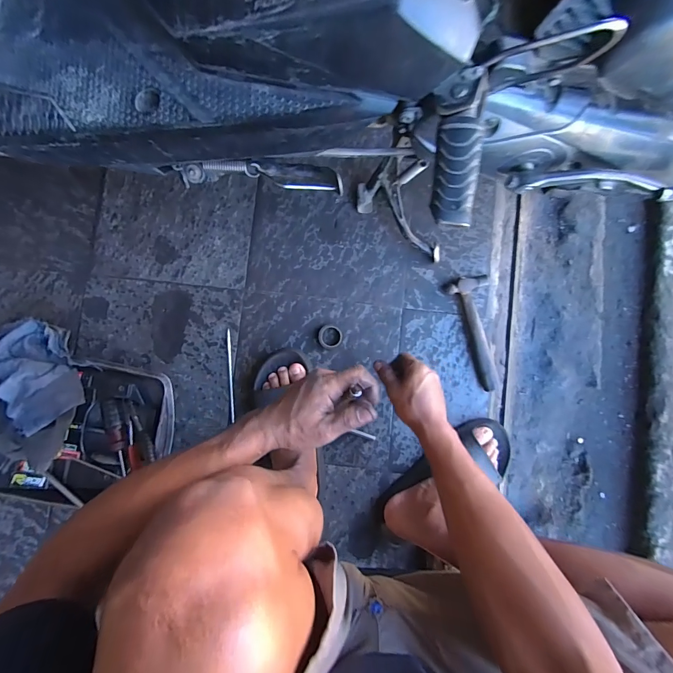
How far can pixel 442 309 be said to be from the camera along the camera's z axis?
656 mm

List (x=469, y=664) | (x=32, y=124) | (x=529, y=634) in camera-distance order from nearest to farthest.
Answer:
(x=529, y=634)
(x=32, y=124)
(x=469, y=664)

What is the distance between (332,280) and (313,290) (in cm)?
4.0

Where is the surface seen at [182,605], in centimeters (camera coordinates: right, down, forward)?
(-7.5, 13.0, 17.3)

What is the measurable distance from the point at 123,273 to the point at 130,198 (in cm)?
14.7

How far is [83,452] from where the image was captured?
58.3 centimetres

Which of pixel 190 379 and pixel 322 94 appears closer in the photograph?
pixel 322 94

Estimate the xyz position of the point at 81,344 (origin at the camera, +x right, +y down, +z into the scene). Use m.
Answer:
(-0.473, 0.012, 0.625)

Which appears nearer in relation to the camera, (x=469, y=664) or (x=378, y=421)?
(x=469, y=664)

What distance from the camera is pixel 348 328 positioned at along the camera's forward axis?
25.50 inches

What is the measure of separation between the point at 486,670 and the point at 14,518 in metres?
0.771

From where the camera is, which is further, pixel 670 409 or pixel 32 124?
pixel 670 409

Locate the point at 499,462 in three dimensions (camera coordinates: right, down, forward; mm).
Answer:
(285, 219, 632)

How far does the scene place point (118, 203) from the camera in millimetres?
634

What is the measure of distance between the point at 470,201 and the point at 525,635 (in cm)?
35.5

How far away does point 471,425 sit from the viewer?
64.6cm

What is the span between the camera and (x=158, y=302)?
634mm

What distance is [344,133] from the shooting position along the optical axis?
0.300 metres

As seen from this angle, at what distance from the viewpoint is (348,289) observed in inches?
25.66

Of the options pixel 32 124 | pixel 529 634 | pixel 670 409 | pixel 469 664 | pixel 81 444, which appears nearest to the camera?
pixel 529 634

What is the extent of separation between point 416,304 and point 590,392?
40.3 cm

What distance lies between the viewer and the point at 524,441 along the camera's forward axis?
0.694m

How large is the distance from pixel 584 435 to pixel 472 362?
0.963 feet
